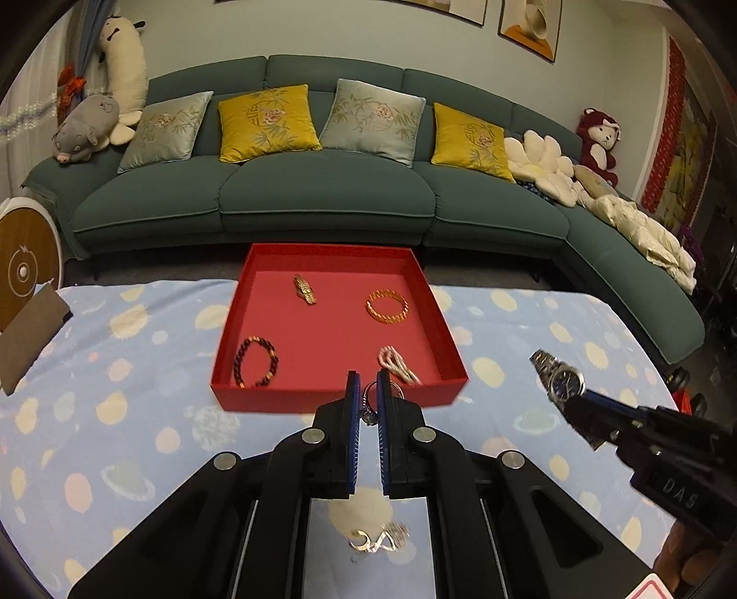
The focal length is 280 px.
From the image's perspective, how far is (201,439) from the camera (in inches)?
8.66

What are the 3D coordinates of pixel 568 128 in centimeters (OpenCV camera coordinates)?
(148.1, -135.5, 141.6)

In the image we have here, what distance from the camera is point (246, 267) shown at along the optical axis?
351mm

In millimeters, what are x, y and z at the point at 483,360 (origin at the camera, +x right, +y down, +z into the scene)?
(148, 66, 349)

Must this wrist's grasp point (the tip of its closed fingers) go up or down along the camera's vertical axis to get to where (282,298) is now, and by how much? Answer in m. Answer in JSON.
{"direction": "up", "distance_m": 0.051}

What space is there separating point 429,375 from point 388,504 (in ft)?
0.509

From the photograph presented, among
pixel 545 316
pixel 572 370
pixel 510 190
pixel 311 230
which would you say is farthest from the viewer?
pixel 510 190

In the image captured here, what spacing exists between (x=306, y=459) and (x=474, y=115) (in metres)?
1.737

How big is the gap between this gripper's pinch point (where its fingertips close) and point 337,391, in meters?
0.117

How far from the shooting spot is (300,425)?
254mm

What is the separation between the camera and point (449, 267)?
4.161 ft

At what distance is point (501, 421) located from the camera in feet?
0.928

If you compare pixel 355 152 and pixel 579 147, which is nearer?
pixel 355 152

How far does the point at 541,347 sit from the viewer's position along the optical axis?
38.3 centimetres

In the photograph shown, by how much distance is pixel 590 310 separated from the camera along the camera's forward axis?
1.603ft

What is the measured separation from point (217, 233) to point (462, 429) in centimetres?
92.4

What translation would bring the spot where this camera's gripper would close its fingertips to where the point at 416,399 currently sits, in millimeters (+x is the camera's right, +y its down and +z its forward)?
(45, 54, 140)

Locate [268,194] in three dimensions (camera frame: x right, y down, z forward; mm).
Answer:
(-313, -354, 787)

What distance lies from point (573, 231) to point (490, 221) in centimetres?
49.1

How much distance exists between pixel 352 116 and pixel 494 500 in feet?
4.338

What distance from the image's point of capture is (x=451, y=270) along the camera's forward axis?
124.8cm

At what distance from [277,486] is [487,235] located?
1.078 m

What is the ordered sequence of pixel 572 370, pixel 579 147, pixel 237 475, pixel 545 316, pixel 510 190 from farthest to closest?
pixel 579 147 > pixel 510 190 > pixel 545 316 > pixel 572 370 > pixel 237 475

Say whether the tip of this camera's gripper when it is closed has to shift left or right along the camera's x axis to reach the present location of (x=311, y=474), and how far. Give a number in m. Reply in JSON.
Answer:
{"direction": "left", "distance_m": 0.017}

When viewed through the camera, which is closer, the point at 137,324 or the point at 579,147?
the point at 137,324

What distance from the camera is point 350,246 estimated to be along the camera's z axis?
41.7cm

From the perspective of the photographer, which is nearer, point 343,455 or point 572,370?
point 343,455
